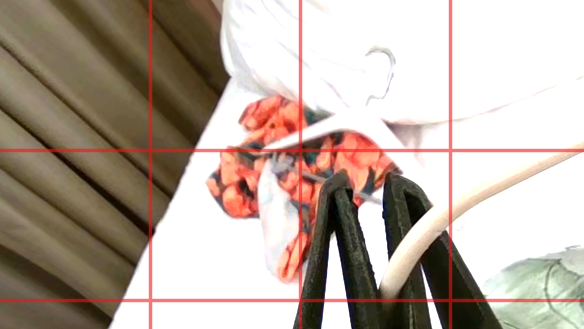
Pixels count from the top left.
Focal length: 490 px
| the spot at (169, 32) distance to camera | 1.9m |
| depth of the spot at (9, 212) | 1.3m |
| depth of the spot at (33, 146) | 1.4m |
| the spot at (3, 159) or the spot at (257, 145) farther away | The spot at (3, 159) |
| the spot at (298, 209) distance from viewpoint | 0.8m |
